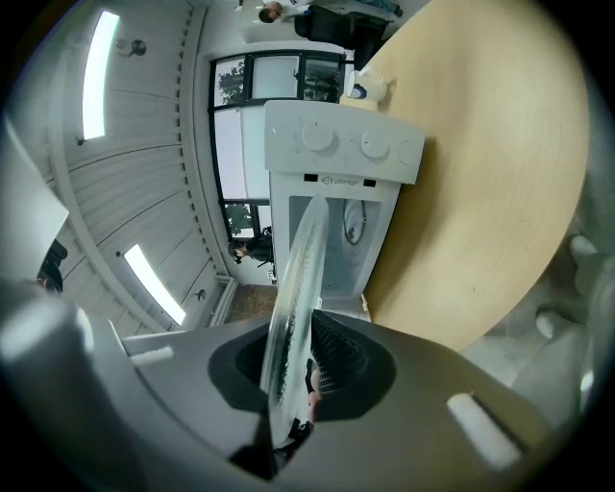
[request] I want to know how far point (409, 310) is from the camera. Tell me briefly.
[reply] In this image, the depth of point (409, 310) is roughly 22.7 centimeters.
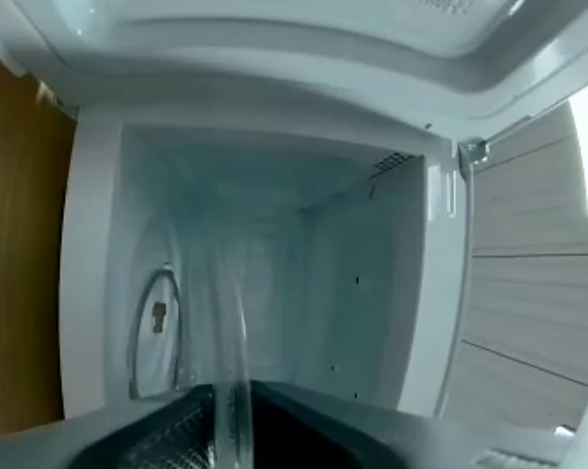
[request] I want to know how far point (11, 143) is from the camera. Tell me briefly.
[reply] In this image, the depth of point (11, 143) is roughly 7.9 centimeters.
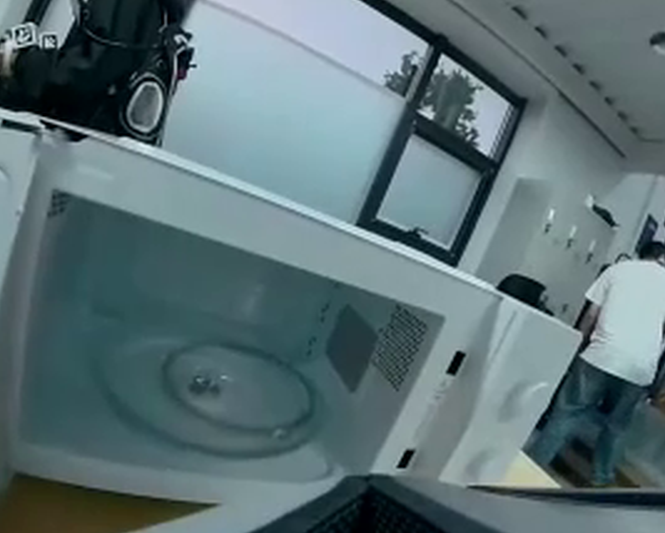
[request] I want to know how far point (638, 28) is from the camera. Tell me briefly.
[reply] In this image, the depth of point (638, 28) is roughly 176.2 centimeters.
